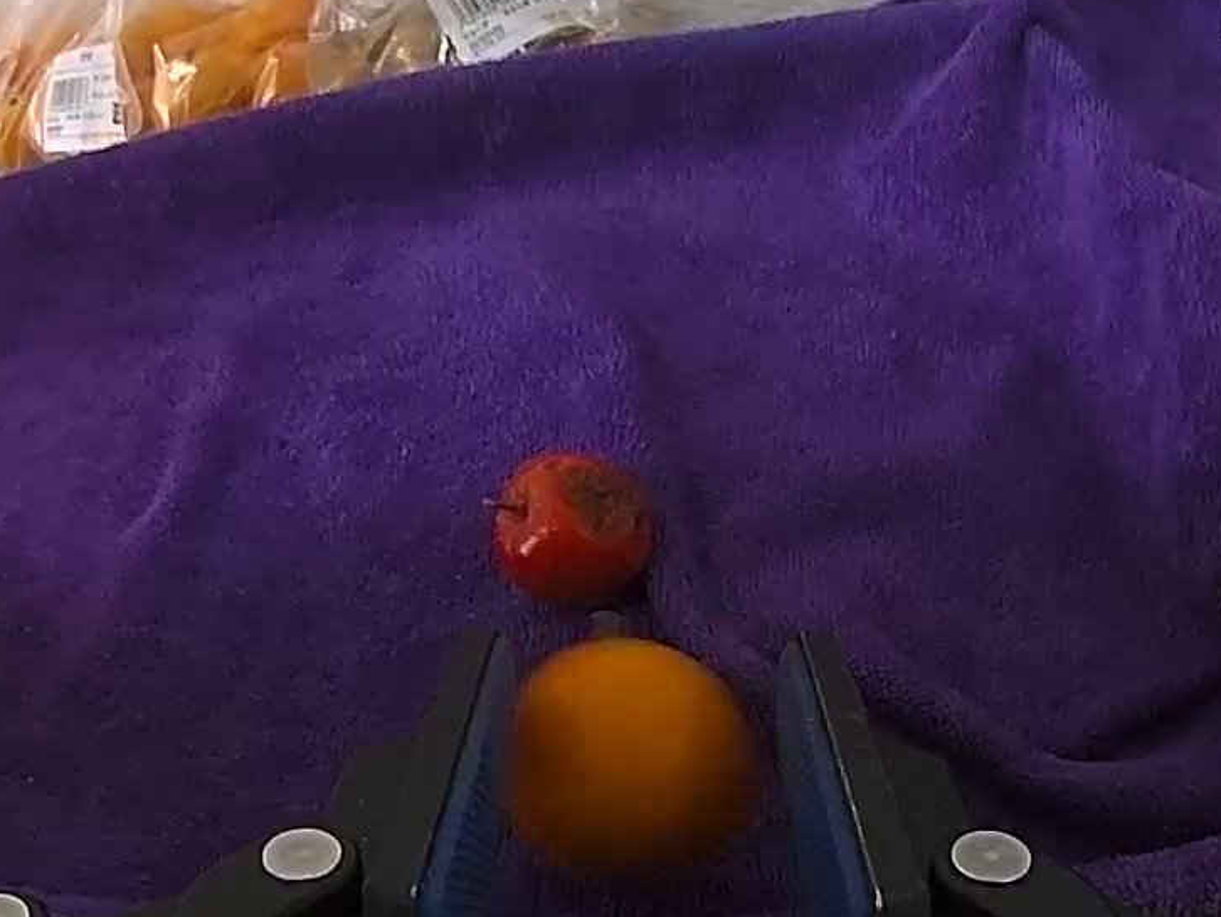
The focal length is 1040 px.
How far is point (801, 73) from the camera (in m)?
0.23
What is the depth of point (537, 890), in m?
0.13
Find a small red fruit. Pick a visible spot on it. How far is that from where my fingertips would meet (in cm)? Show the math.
Where the fingertips would meet: pixel (655, 684), depth ≈ 12.9 cm
Small red fruit: pixel (574, 524), depth ≈ 15.5 cm
Forward = object depth - fingertip depth = 15.5 - 12.9 = 2.6 cm
Right of the fingertips ≈ -1.2 cm
Down from the fingertips ≈ -1.8 cm
Straight-line distance = √(forward² + right² + down²) = √(2.6² + (-1.2)² + (-1.8)²) = 3.4 cm
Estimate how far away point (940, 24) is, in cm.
22.7
